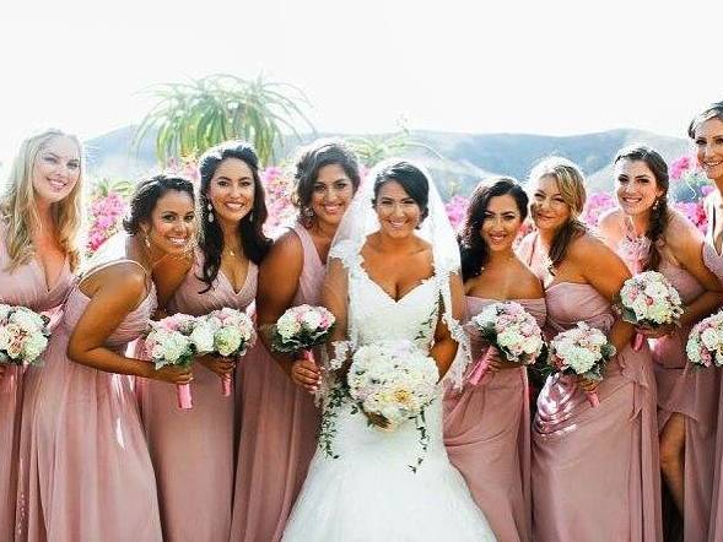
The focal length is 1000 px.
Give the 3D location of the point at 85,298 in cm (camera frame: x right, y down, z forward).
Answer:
(-157, 16, 571)

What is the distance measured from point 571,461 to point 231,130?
27.8 feet

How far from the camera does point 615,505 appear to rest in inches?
250

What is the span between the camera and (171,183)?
5.94 meters

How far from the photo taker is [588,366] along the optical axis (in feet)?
19.6

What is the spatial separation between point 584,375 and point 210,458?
2.36 m

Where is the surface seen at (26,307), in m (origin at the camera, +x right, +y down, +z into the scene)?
(-1.93, 0.21, 5.77)

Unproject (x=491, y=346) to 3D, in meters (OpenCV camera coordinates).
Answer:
(0.80, 0.46, 6.13)

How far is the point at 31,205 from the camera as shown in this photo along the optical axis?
19.2 feet

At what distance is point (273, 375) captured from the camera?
6.55 meters

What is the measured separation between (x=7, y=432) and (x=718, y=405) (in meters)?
4.45

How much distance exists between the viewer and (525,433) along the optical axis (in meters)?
6.64

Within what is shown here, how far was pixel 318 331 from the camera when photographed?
19.1 ft

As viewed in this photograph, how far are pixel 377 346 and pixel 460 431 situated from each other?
116 centimetres

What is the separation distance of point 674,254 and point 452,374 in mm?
1679

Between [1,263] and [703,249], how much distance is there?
4343 millimetres

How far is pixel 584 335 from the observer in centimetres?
608

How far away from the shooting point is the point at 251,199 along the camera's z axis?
6.32 m
